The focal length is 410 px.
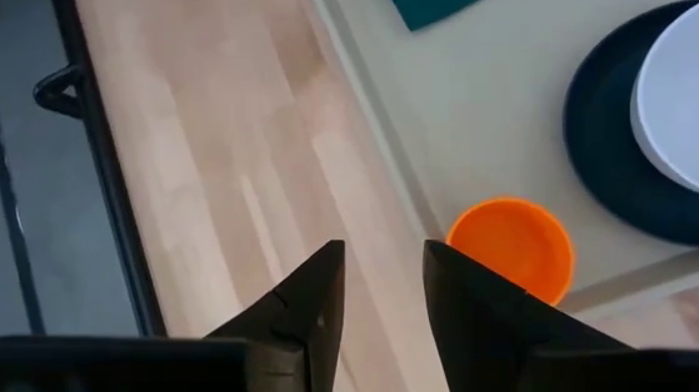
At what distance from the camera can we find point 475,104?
1.282 ft

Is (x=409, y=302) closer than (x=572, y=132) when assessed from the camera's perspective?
No

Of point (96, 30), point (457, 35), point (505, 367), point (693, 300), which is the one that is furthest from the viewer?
point (96, 30)

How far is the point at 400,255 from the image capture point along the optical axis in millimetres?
396

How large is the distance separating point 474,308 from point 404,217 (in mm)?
328

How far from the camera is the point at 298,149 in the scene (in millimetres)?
435

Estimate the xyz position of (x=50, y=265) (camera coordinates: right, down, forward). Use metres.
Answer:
(-1.175, 0.273, 1.533)

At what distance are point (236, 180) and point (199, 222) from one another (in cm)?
6.6

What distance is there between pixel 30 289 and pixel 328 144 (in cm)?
172.9

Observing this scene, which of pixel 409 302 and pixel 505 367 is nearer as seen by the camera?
pixel 505 367

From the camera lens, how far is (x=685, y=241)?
0.319 meters

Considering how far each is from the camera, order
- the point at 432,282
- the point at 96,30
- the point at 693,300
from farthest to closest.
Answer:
the point at 96,30 > the point at 693,300 > the point at 432,282

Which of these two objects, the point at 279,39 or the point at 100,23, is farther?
the point at 100,23

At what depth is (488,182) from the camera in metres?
0.380

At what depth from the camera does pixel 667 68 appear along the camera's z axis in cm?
29.8

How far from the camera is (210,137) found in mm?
463

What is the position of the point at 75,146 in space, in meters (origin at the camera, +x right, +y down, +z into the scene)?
(-1.085, -0.195, 1.545)

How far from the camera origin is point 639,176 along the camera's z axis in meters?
0.335

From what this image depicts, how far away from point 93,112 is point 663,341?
25.13 inches

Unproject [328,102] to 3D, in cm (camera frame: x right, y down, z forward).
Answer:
(-2.3, -10.0, 43.2)

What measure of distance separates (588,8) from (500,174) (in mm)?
171

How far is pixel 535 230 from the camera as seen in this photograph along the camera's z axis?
1.042 feet

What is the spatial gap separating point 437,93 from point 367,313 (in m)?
0.228
